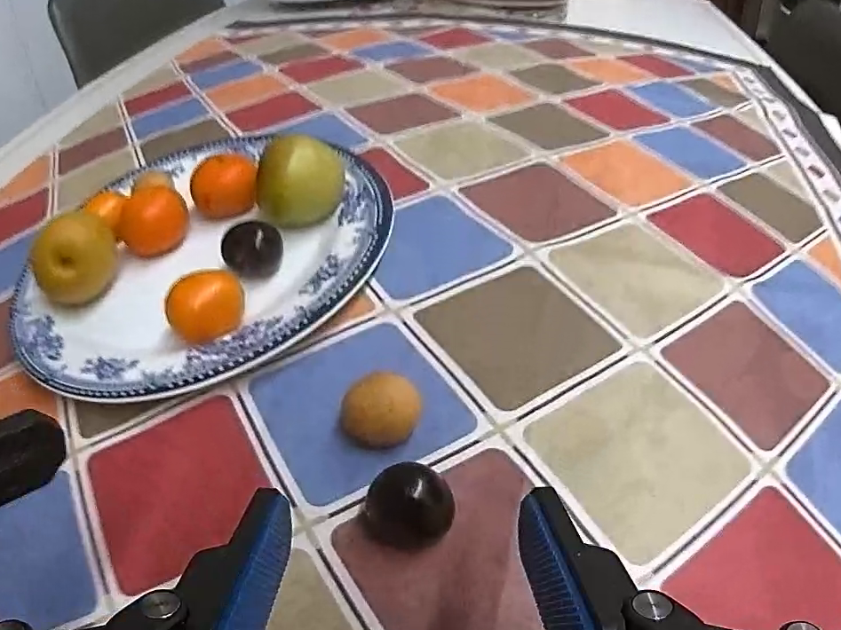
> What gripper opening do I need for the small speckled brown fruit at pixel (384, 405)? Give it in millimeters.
26
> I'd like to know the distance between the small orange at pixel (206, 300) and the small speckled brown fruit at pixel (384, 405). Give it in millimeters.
92
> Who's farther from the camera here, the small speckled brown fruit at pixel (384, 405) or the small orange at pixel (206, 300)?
small orange
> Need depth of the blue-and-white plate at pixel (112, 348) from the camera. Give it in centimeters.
22.7
